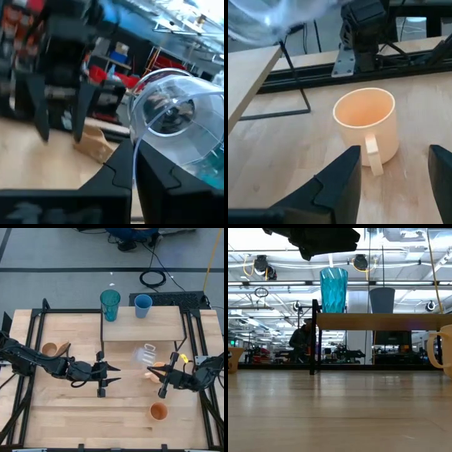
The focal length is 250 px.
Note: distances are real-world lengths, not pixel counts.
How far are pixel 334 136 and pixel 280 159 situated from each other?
99 mm

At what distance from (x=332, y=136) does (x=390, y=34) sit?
1.583 ft

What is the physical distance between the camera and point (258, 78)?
357 millimetres

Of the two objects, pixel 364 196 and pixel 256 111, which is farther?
pixel 256 111

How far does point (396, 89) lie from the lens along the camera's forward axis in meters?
0.505

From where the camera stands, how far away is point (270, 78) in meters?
0.640

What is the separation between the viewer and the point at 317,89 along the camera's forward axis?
0.584m

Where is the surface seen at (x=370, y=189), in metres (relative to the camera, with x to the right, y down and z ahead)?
(0.043, 0.106, 0.341)

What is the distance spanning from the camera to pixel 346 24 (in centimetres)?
50.1

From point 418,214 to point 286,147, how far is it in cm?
25.7

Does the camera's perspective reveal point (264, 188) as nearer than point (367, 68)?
Yes

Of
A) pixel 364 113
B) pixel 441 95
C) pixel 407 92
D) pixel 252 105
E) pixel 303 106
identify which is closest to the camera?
pixel 364 113

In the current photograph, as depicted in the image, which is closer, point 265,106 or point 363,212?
point 363,212

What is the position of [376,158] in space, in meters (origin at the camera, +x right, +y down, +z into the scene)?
(0.044, 0.056, 0.299)

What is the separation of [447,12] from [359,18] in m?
0.362

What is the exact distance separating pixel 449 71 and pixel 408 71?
0.088m

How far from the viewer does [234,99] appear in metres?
0.320

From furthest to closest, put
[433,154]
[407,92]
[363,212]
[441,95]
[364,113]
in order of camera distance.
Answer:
[407,92] > [441,95] > [364,113] > [363,212] > [433,154]

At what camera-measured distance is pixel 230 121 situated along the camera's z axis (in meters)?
0.292

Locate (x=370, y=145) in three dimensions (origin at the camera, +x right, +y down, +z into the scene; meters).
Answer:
(0.038, 0.041, 0.297)

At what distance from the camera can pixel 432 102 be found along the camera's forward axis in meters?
0.448

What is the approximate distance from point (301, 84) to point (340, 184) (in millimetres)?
536

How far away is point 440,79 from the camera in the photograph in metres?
0.496
